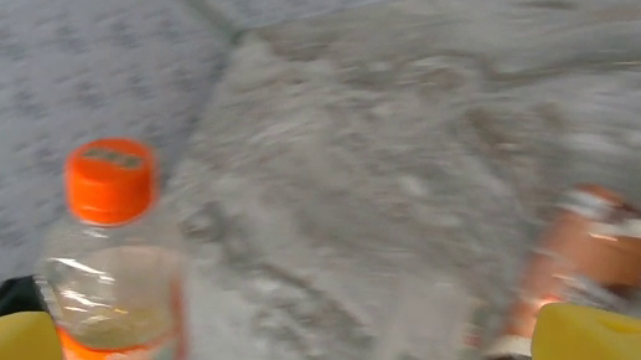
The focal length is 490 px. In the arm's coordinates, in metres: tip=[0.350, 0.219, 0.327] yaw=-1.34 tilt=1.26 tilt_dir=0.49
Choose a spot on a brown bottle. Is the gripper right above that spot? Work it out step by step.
Brown bottle: at (587, 260)
Where the gripper would land: below the image
Error right in the image: about 0.032 m
Error up in the image: about 0.105 m
Image right, in the arm's axes = (cos(yaw), sin(yaw)) = (cos(-1.34), sin(-1.34)) = (0.229, -0.973)
Image up, in the arm's axes = (-sin(yaw), cos(yaw)) = (0.973, 0.229)
Move = error right * image right + error up * image up = 0.032 * (0.229, -0.973) + 0.105 * (0.973, 0.229) = (0.109, -0.007) m
Target = tip + move = (0.350, 0.219) + (0.109, -0.007) = (0.459, 0.212) m
Length of the move = sqrt(0.109^2 + (-0.007)^2) = 0.109 m
Lined up (within 0.02 m)? 0.109 >= 0.02, so no
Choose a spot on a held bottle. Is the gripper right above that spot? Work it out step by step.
Held bottle: at (109, 260)
Where the gripper would land: below the image
Error right in the image: about -0.089 m
Error up in the image: about 0.050 m
Image right, in the arm's axes = (cos(yaw), sin(yaw)) = (cos(-1.34), sin(-1.34)) = (0.229, -0.973)
Image up, in the arm's axes = (-sin(yaw), cos(yaw)) = (0.973, 0.229)
Move = error right * image right + error up * image up = -0.089 * (0.229, -0.973) + 0.050 * (0.973, 0.229) = (0.028, 0.098) m
Target = tip + move = (0.350, 0.219) + (0.028, 0.098) = (0.378, 0.317) m
Length of the move = sqrt(0.028^2 + 0.098^2) = 0.102 m
Lined up (within 0.02 m)? 0.102 >= 0.02, so no
